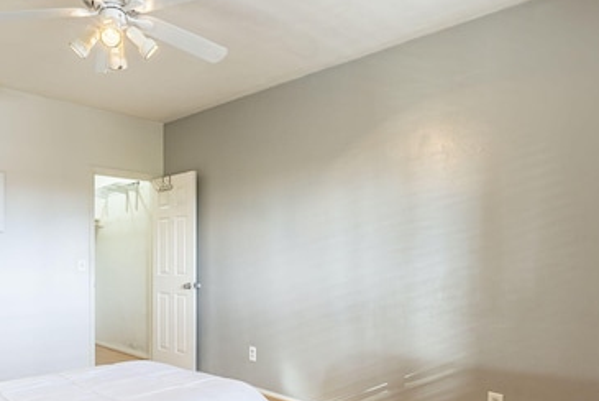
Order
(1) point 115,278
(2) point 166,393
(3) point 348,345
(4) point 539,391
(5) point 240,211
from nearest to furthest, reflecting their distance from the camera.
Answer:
(2) point 166,393 < (4) point 539,391 < (3) point 348,345 < (5) point 240,211 < (1) point 115,278

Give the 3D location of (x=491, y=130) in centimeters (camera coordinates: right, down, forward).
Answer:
(111, -39, 311)

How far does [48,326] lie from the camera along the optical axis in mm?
3882

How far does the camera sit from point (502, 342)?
2917mm

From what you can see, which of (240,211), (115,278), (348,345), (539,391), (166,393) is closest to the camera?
(166,393)

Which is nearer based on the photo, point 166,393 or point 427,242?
point 166,393

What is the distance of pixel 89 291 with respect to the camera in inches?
165

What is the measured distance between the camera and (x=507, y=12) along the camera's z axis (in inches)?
123

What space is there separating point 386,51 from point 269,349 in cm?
248

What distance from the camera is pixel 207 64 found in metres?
3.65

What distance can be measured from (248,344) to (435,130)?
2335mm

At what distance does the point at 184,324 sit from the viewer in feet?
14.7

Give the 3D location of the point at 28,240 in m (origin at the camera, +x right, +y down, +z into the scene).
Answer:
(-2.37, 0.35, 3.86)

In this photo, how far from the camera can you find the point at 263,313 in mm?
4095

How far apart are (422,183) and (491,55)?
83 centimetres

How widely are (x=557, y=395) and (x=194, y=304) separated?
9.75 ft

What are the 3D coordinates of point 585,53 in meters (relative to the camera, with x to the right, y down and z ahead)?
(1.47, -0.74, 2.88)

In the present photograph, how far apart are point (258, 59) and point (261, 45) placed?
25 cm

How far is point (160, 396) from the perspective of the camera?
1769 millimetres

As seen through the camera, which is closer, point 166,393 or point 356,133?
point 166,393

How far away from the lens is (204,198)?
4653mm

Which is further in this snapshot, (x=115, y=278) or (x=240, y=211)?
(x=115, y=278)

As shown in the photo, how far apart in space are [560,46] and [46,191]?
12.7 ft
